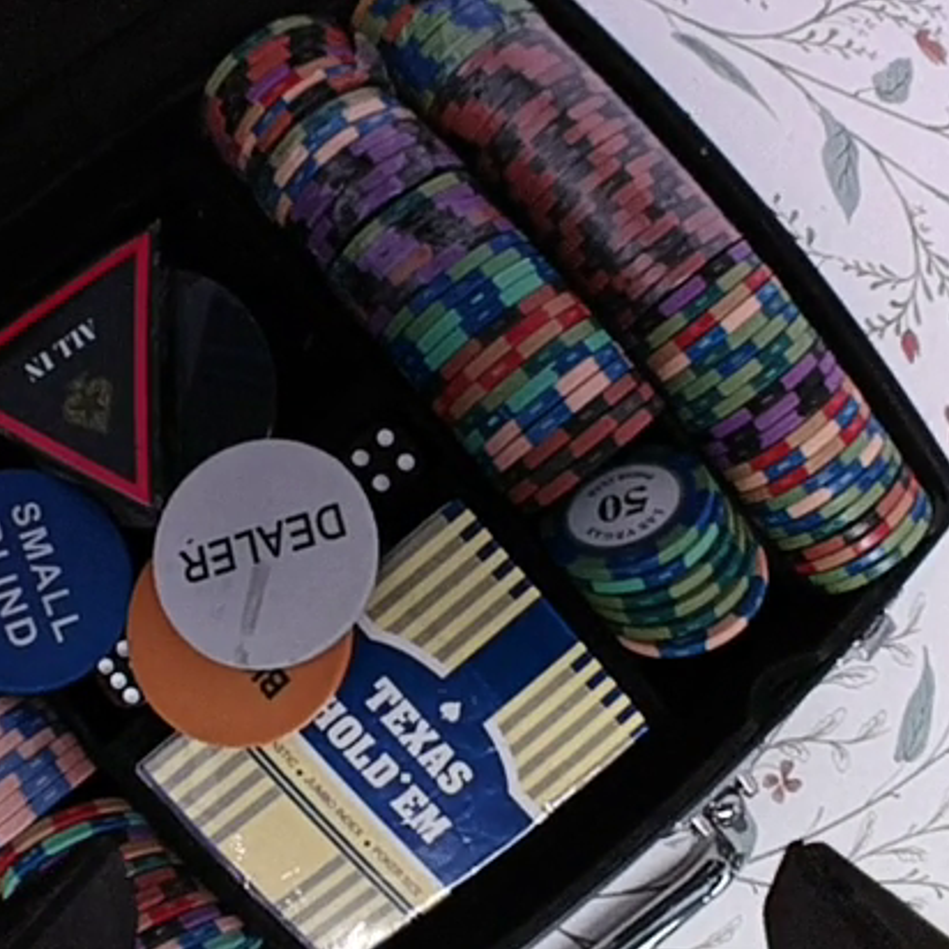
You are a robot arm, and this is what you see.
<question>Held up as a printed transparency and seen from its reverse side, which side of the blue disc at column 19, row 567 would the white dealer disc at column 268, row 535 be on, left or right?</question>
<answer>left</answer>
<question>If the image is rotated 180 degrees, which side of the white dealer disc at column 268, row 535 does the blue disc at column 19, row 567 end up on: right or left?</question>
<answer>right</answer>
